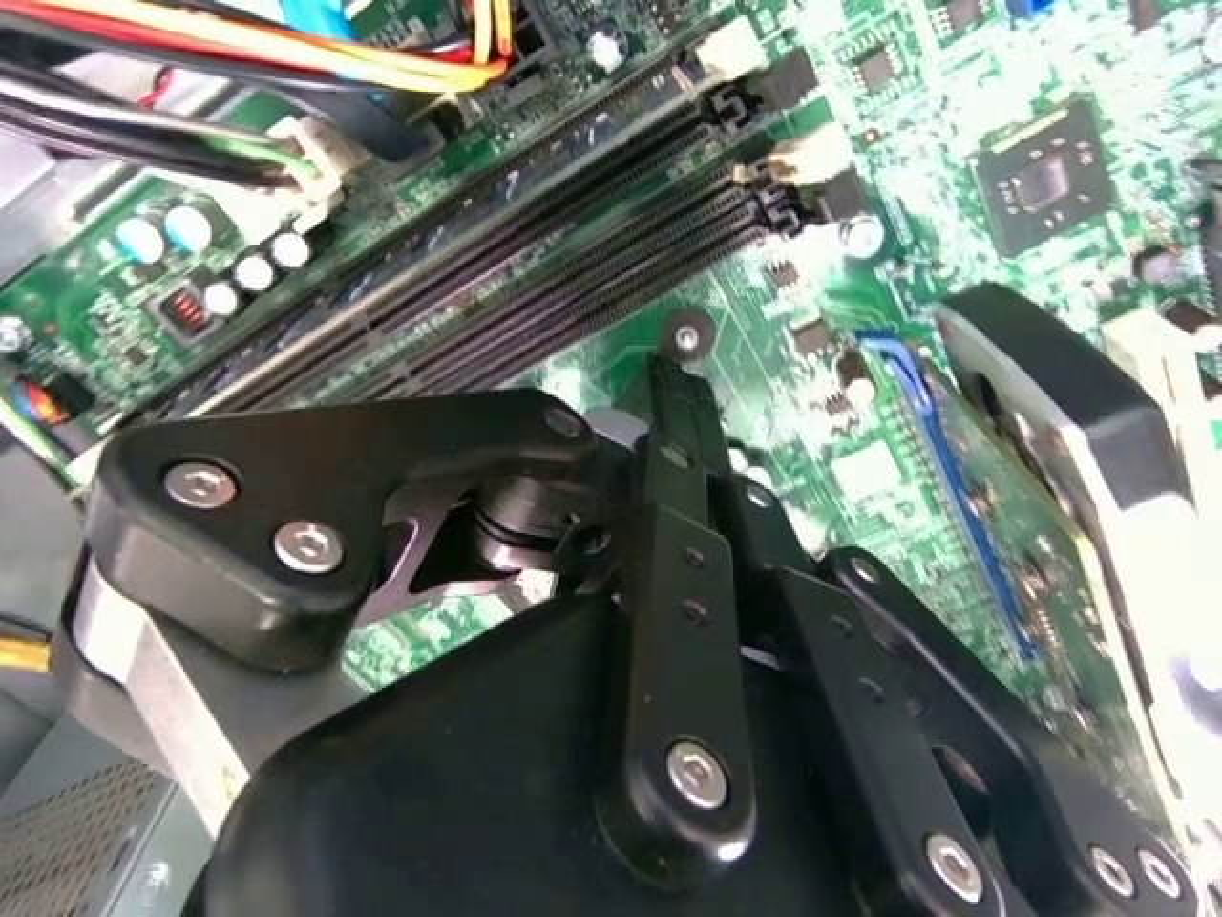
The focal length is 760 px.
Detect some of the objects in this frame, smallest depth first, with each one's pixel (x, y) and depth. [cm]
1. multicolored cable bundle: [52, 109], 8.7 cm
2. green motherboard: [1045, 153], 13.7 cm

